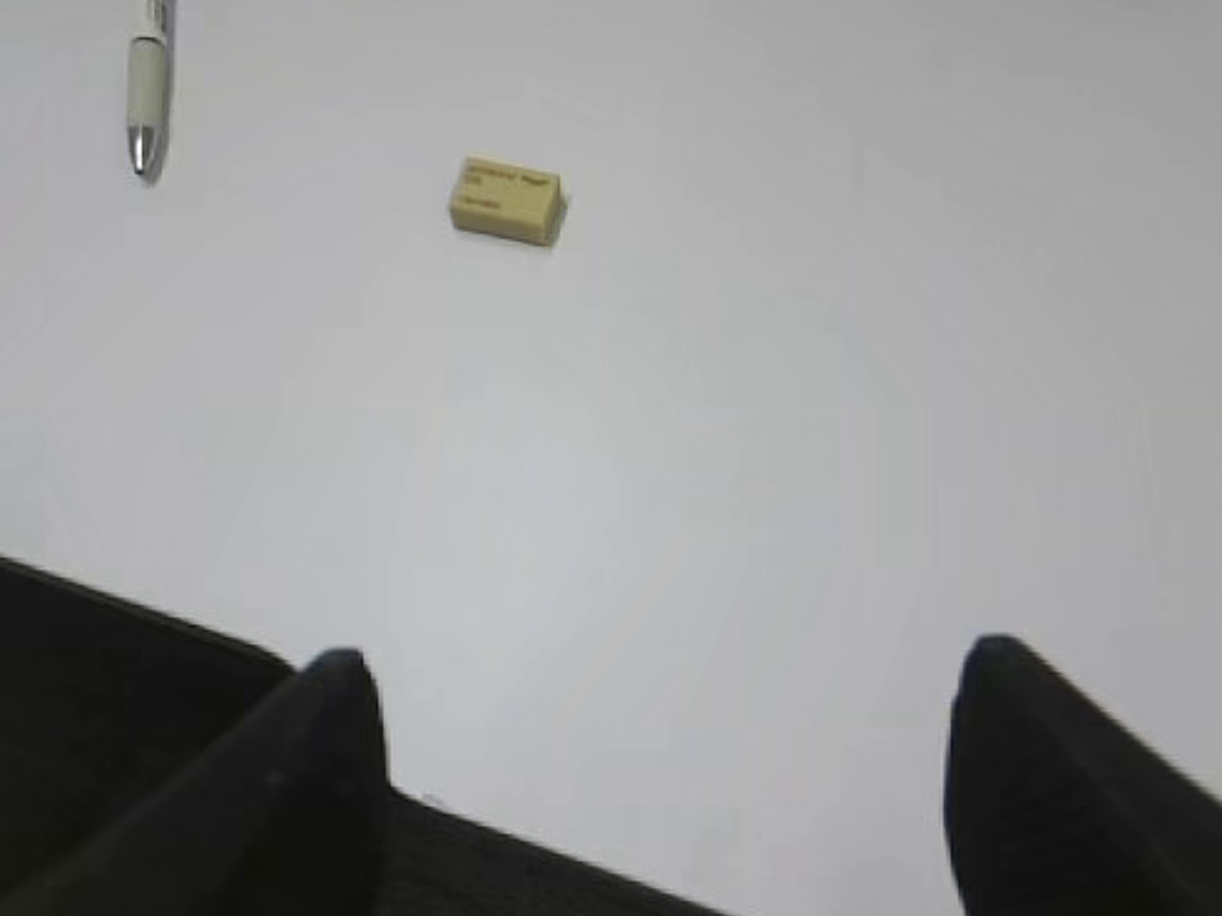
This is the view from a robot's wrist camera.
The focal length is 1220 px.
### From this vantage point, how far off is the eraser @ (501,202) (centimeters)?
About 38.2 cm

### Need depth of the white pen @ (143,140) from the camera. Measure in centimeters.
About 40.0 cm

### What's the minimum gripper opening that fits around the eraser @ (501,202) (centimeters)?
About 2.2 cm

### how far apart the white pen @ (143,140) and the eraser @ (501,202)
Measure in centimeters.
About 12.2 cm

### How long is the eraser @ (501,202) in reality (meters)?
About 0.035 m

